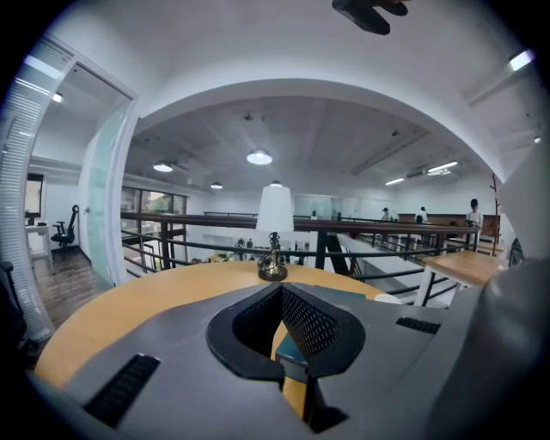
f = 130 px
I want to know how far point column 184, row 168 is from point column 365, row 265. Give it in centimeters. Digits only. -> 674.8
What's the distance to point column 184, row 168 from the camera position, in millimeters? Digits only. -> 3427
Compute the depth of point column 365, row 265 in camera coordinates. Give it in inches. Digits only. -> 151.9
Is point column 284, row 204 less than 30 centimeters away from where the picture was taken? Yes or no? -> no
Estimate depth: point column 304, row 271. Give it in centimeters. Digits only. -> 59.2
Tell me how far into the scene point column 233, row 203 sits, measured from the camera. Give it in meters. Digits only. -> 5.768
